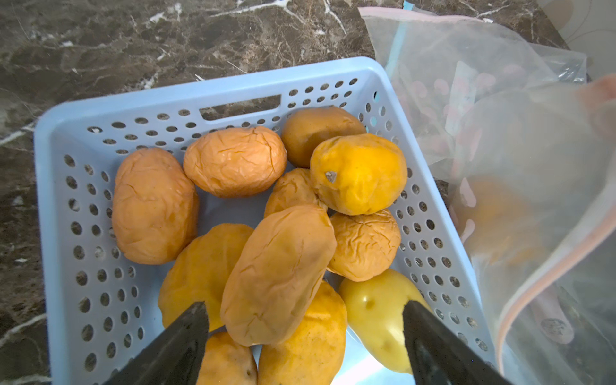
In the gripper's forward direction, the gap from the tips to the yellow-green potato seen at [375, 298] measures 5.9cm.
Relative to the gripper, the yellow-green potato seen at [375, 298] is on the right.
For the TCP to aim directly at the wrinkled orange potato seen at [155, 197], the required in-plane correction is 11.0cm left and 1.3cm up.
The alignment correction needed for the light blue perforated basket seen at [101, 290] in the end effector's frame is 13.0cm left and 2.7cm down.
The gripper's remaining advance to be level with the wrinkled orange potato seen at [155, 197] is 7.8cm.
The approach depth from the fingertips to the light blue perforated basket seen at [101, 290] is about 3.3cm.
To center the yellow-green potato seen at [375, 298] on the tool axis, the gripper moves 5.8cm right and 6.6cm down.
